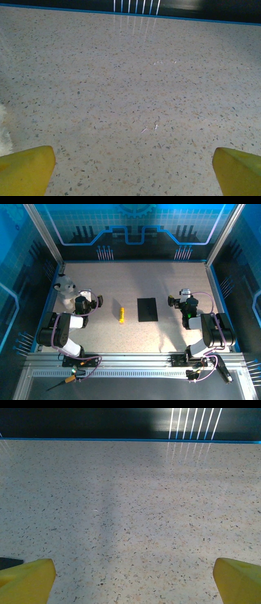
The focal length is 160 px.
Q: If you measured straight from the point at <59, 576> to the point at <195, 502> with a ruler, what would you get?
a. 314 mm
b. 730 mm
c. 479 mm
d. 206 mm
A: d. 206 mm
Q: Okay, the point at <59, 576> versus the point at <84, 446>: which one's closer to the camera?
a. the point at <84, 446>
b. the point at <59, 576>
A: b. the point at <59, 576>
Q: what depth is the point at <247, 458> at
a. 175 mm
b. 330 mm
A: b. 330 mm
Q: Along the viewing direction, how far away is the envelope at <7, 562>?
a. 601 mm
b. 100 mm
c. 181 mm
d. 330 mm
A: c. 181 mm
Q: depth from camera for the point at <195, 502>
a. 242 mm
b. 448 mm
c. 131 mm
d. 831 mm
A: a. 242 mm
